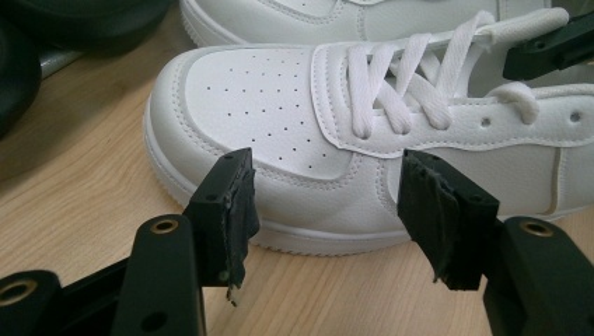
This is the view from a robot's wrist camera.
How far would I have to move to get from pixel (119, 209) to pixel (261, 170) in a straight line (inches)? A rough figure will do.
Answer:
3 inches.
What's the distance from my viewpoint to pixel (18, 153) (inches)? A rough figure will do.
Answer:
6 inches.
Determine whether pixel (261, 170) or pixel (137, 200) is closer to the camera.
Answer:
Pixel (261, 170).
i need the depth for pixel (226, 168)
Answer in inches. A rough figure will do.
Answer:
3 inches.
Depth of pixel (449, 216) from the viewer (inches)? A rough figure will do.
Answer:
3 inches.
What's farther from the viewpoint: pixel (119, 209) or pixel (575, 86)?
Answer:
Pixel (119, 209).
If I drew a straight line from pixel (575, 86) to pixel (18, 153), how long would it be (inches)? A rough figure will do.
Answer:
10 inches.
